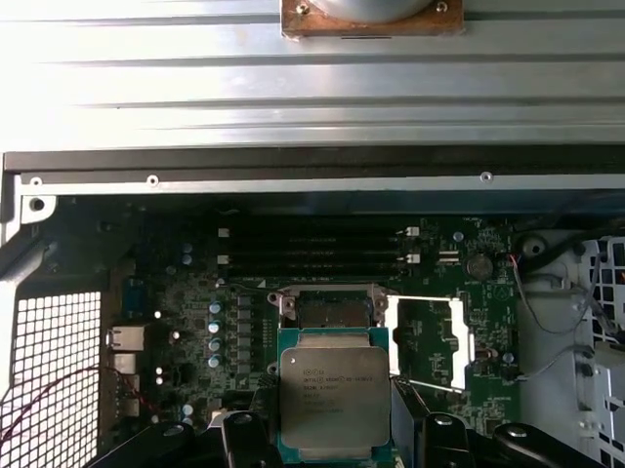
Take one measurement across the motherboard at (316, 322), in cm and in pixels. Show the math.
Physical size ≈ 30.9 cm
Edges: (120, 321), (516, 325)
Size in pixels = √((516 - 120)² + (325 - 321)²) = 396 px
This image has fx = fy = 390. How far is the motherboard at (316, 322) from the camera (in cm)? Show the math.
Distance from the camera = focal length × physical size / size in pixels = 390 × 30.9 / 396 = 30.4 cm
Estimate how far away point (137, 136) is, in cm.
33.7
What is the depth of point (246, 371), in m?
0.299
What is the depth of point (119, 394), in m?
0.290
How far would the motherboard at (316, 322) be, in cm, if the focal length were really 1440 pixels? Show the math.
Distance from the camera = focal length × physical size / size in pixels = 1440 × 30.9 / 396 = 112.4 cm
